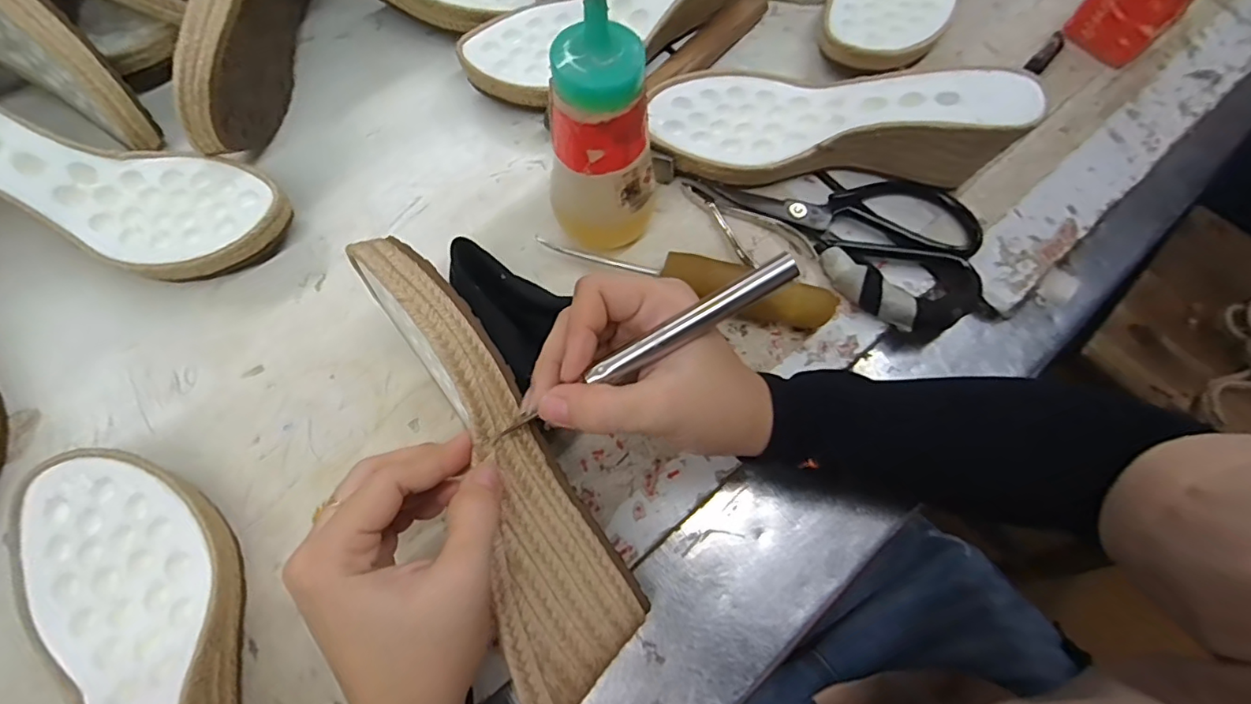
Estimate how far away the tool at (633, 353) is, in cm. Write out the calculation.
Edges: (495, 441), (795, 261)
True size across the line of sight: about 15.5 cm
Size in the image = sqrt((795 - 495)^2 + (441 - 261)^2) = 350 px
Focal length: about 560 px
Depth = focal length * true size / size in the image = 560 * 15.5 / 350 = 24.8 cm
